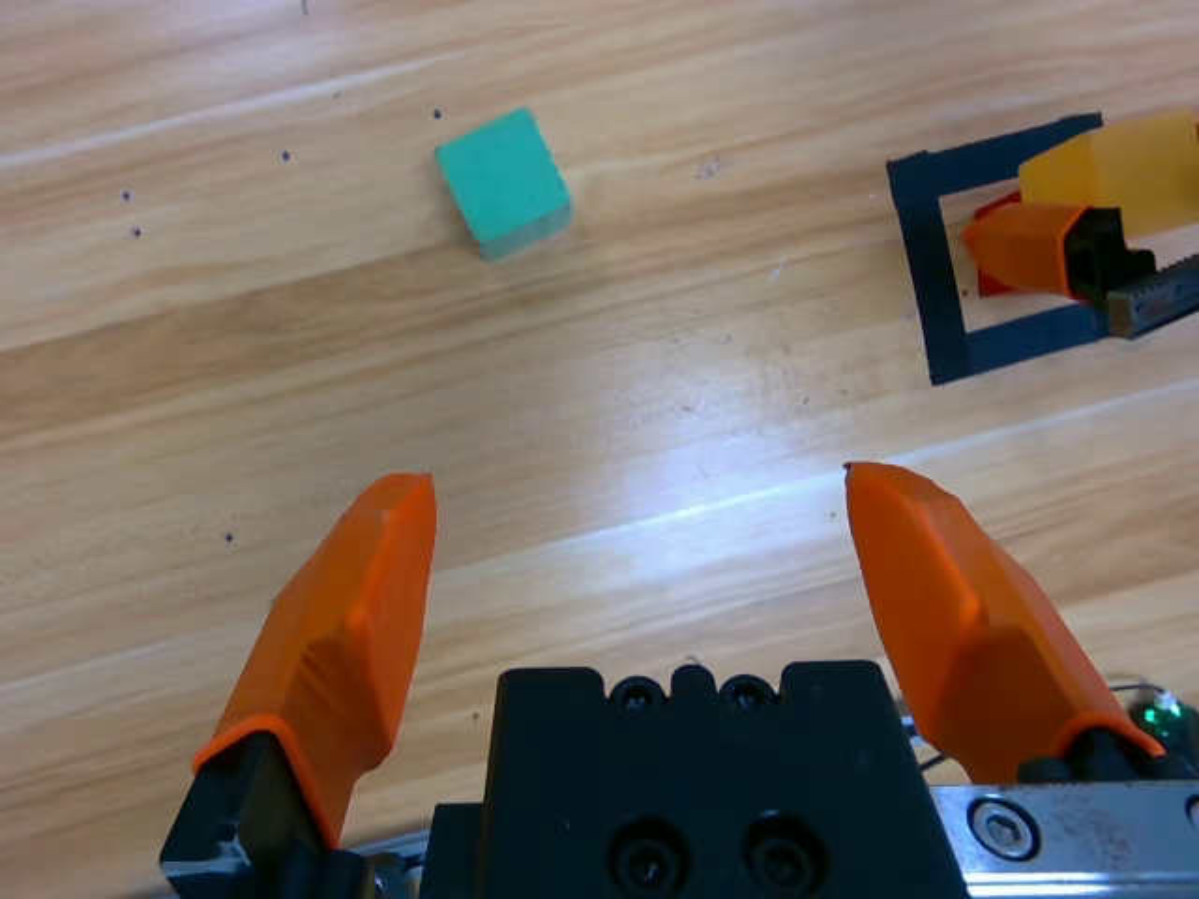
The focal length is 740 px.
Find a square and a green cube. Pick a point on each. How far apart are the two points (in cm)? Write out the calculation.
Square: pixel (937, 281), depth ≈ 33.3 cm
Green cube: pixel (503, 178), depth ≈ 27.9 cm
Offset across the image ≈ 19.2 cm
Depth offset = 33.3 − 27.9 = 5.4 cm
Straight-line distance = √(offset across the image² + depth offset²) = √(19.2² + 5.4²) = 19.9 cm
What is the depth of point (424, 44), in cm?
31.3
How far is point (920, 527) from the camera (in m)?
0.11
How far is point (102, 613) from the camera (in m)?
0.32
